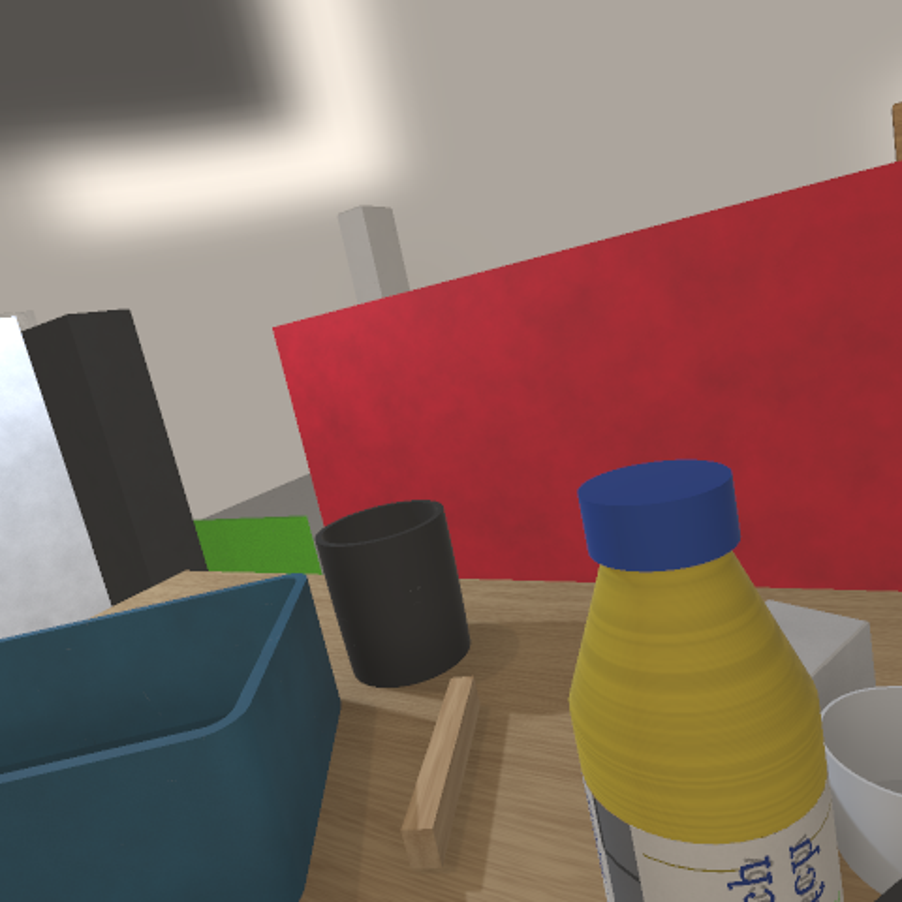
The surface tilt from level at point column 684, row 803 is 90 degrees.
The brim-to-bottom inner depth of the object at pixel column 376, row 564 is 85mm.
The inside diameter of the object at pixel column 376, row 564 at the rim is 71mm.
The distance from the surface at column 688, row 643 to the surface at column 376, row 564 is 256mm.
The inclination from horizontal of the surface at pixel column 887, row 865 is 87 degrees.
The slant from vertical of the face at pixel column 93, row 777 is 0 degrees.
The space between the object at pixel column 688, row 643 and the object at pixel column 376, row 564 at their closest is 208mm.
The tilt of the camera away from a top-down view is 80 degrees.
